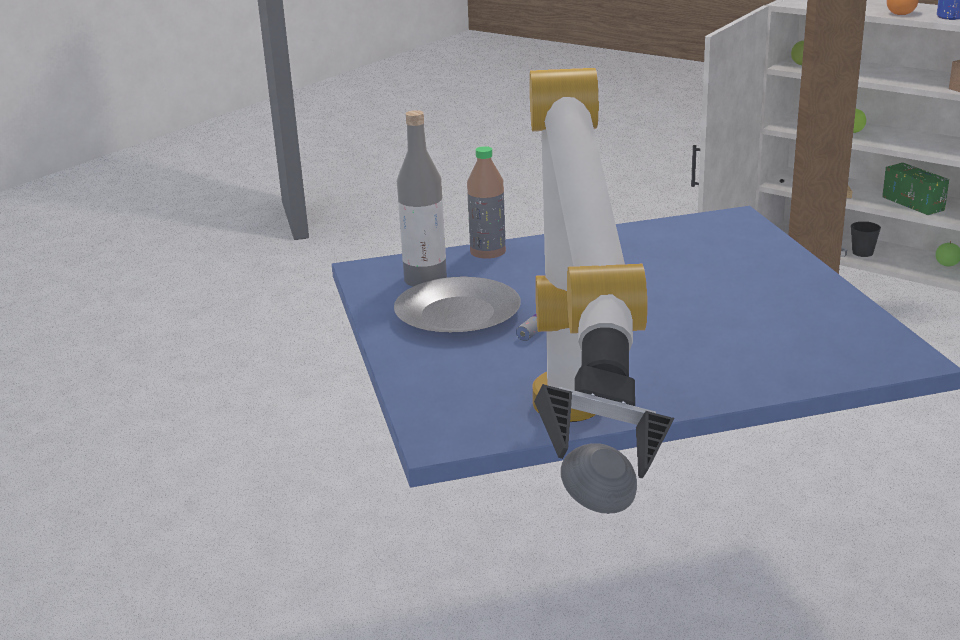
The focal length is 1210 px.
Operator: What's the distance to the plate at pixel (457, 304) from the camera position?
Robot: 6.6 ft
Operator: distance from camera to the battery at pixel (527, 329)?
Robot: 6.2 ft
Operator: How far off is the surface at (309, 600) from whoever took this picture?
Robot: 7.6 ft
